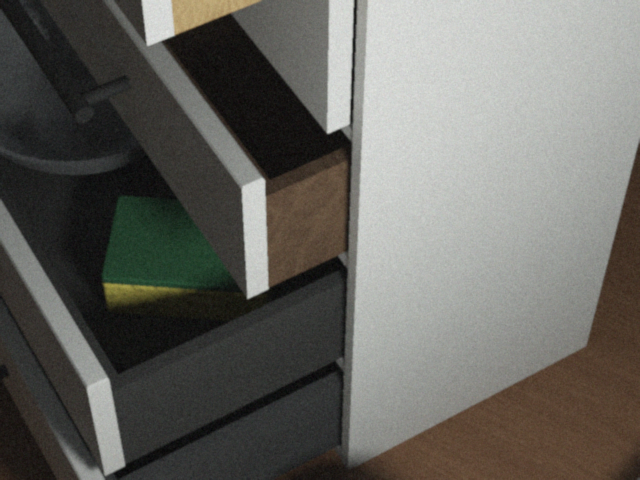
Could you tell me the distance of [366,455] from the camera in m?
0.942

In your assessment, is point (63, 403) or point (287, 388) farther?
point (287, 388)

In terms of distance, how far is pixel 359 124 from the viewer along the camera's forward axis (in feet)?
2.289

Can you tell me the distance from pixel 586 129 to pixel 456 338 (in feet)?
0.524

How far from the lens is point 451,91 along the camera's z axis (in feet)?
2.340

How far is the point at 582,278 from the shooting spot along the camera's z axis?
3.045ft

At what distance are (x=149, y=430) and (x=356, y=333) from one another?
0.404 feet

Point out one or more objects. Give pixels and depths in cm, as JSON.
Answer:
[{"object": "sponge", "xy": [168, 266], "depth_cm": 85.9}]

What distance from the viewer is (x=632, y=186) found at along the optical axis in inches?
42.85

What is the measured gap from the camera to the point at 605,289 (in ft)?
3.384

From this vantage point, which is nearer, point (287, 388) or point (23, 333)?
point (23, 333)

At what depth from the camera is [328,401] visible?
35.31 inches

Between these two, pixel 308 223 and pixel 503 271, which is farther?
pixel 503 271

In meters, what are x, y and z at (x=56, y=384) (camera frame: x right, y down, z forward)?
(-0.146, 0.080, 0.839)

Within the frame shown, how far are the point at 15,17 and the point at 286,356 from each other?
0.776 feet

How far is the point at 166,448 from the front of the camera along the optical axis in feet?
3.083

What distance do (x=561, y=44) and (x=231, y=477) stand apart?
0.333m

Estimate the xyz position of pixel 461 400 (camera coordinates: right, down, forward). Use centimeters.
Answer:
(8.9, 10.1, 95.9)
